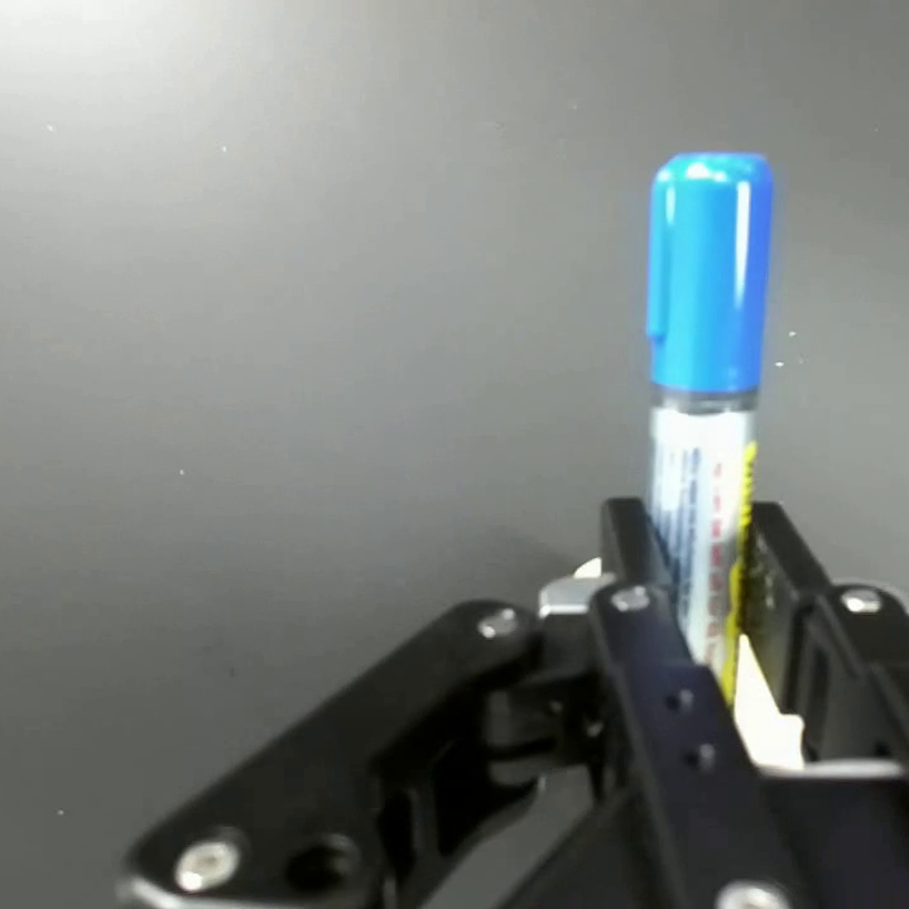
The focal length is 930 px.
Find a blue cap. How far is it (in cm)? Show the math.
Pixel: (713, 187)
Edges: (701, 391), (714, 153)
Size in pixels = sqrt((714 - 701)**2 + (391 - 153)**2) = 238 px
Actual size ~ 3.7 cm
Distance = focal length * actual size / size in pixels = 930 * 3.7 / 238 = 14.5 cm
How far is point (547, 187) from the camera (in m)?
0.369
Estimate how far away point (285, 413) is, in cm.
37.0
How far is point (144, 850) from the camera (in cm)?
8.3
